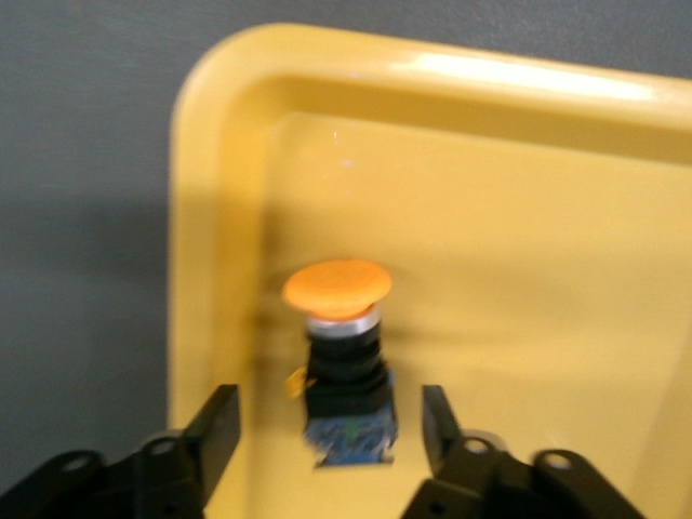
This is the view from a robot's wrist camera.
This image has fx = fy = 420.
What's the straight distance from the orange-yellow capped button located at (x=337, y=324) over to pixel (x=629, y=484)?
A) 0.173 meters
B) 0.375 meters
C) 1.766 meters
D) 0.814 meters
A) 0.173 meters

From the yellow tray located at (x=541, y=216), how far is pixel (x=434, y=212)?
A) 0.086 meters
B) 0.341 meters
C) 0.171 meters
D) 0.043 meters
D) 0.043 meters

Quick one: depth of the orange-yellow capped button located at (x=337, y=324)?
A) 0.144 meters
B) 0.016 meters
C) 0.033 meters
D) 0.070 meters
A) 0.144 meters

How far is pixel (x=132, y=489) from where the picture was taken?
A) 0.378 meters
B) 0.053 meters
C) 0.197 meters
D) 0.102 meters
D) 0.102 meters

